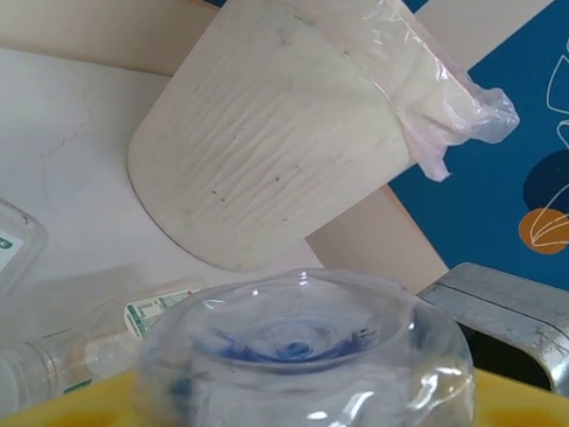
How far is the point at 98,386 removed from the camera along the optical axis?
0.080 metres

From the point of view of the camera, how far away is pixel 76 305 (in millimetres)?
352

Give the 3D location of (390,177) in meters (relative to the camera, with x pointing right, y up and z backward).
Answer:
(0.100, 0.034, -0.432)

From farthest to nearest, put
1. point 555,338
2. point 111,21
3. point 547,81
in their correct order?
point 547,81 > point 111,21 > point 555,338

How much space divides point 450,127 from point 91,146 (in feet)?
1.126

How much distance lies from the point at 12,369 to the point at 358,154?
0.284 metres

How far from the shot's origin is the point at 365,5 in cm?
31.6

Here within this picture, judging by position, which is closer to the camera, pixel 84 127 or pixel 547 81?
pixel 84 127

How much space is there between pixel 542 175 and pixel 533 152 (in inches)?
1.26

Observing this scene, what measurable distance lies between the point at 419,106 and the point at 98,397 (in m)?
0.327

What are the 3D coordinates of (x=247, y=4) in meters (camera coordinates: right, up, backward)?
(-0.030, 0.173, -0.377)

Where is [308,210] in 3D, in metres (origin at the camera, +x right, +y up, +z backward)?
(0.023, 0.003, -0.436)

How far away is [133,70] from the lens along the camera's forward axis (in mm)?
606

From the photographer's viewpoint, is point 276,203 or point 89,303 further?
point 276,203

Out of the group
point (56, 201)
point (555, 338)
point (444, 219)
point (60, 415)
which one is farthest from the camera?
point (444, 219)

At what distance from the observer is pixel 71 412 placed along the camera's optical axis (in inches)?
2.84

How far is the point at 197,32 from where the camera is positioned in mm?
615

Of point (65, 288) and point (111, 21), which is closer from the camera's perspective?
point (65, 288)

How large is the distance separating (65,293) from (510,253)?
0.532 metres

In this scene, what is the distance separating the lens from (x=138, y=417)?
2.69 inches

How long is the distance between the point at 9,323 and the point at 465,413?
324mm

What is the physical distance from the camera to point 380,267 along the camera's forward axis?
2.281 ft

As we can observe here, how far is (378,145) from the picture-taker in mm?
380
